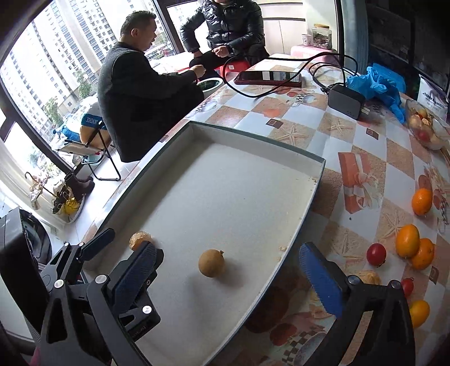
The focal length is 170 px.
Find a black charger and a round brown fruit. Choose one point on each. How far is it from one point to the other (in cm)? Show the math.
Black charger: pixel (346, 101), depth ≈ 21.7 cm
Round brown fruit: pixel (211, 263), depth ≈ 14.9 cm
Gap in the image plane ≈ 31.2 cm
Depth gap = 21.7 − 14.9 = 6.8 cm
Distance = √(gap in the image plane² + depth gap²) = √(31.2² + 6.8²) = 31.9 cm
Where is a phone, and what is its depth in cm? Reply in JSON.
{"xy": [268, 77], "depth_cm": 33.8}
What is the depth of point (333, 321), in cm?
10.9
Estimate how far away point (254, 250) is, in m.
0.168
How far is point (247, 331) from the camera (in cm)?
12.6
